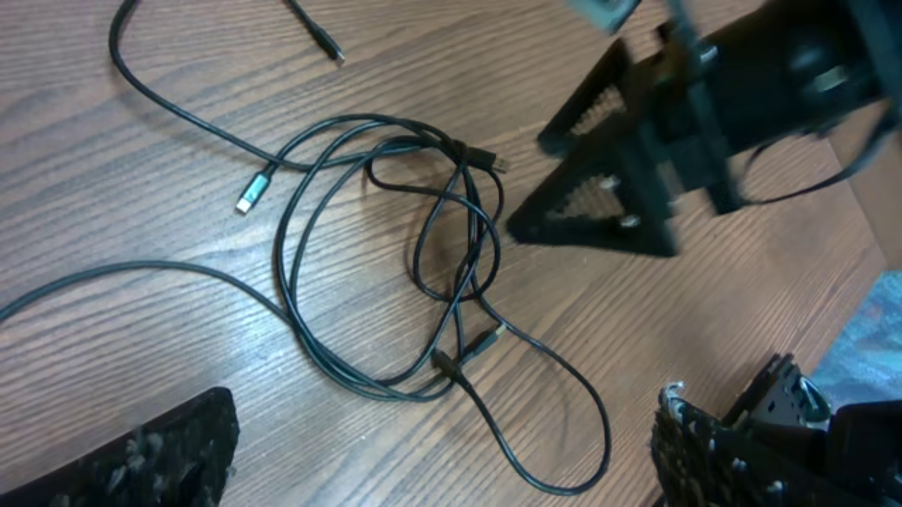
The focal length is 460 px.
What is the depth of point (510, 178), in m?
0.421
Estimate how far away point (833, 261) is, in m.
0.680
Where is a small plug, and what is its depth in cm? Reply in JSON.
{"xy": [258, 185], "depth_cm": 31.0}
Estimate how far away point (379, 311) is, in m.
0.336
